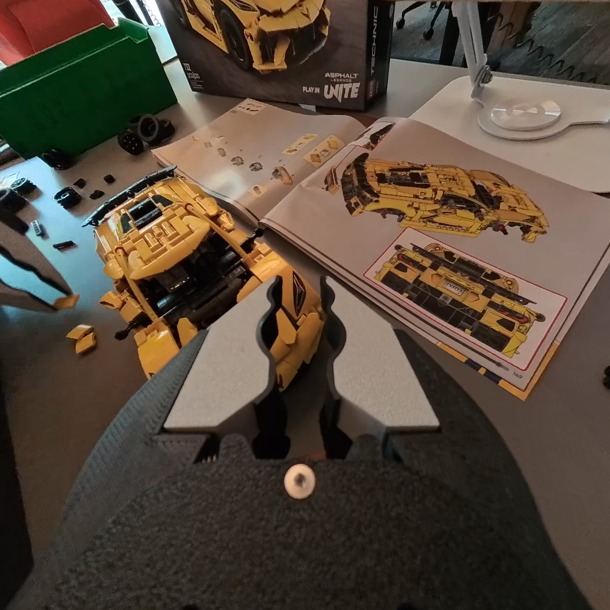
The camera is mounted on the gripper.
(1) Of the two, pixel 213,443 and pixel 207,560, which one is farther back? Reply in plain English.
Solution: Pixel 213,443, I'd say.
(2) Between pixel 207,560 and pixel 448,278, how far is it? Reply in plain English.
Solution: roughly 8.7 in
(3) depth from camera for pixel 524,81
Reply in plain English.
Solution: Roughly 12.2 in.
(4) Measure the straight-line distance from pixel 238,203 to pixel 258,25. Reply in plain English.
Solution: Close to 10.8 in.
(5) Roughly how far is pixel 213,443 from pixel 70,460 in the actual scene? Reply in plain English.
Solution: roughly 8.6 in
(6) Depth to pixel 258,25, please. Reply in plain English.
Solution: 13.7 in, roughly.
